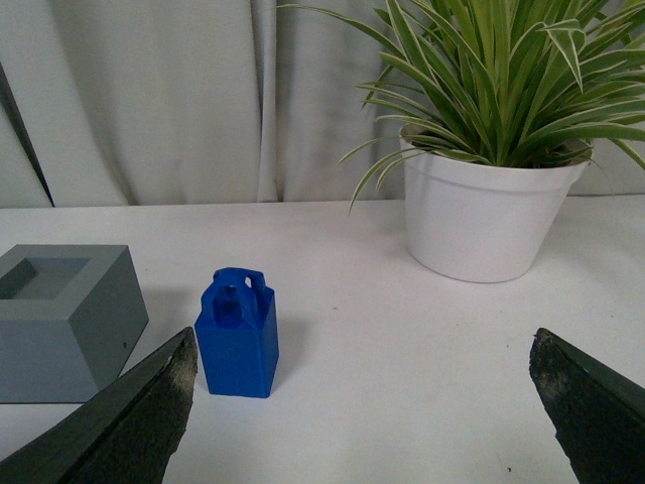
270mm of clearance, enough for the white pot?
Yes.
